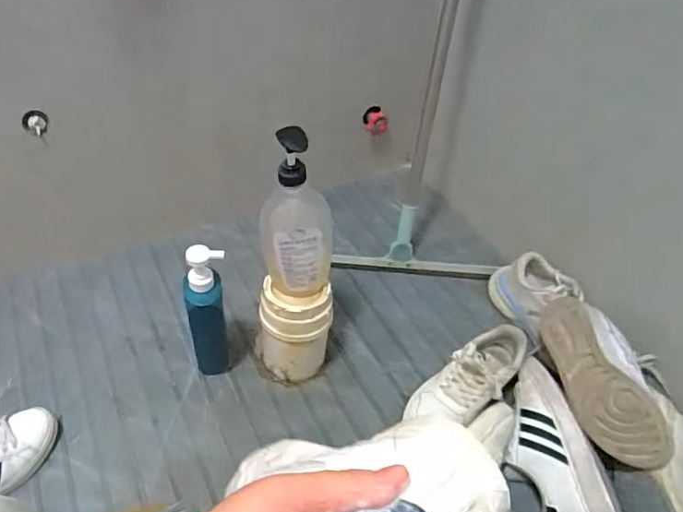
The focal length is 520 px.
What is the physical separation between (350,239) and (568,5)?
0.52 metres

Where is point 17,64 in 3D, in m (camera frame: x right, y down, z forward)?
(-0.558, -0.331, 0.824)

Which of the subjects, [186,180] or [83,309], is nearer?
[83,309]

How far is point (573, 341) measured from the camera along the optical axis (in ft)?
2.74

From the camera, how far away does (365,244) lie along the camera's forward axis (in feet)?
3.70

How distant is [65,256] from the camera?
1005 millimetres

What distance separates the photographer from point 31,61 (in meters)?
0.83

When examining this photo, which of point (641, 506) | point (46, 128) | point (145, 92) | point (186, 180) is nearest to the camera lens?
point (641, 506)

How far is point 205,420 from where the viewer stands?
0.81 meters

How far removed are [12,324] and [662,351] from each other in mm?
1082

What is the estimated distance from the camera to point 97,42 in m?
0.82

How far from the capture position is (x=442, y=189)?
112.5 centimetres

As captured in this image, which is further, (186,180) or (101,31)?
(186,180)

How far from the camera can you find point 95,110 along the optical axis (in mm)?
925

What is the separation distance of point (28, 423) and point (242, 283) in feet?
1.56

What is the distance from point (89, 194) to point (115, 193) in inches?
2.18

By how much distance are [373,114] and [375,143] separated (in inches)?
2.78

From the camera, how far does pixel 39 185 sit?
3.310ft

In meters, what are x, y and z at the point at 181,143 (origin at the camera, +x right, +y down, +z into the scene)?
(-0.323, -0.223, 1.008)

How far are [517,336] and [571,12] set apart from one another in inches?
18.93

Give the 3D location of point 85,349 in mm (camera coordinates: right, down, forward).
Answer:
(-465, 169, 860)

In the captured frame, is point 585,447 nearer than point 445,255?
Yes

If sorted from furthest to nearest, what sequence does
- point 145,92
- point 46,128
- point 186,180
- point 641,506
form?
point 186,180 → point 145,92 → point 46,128 → point 641,506
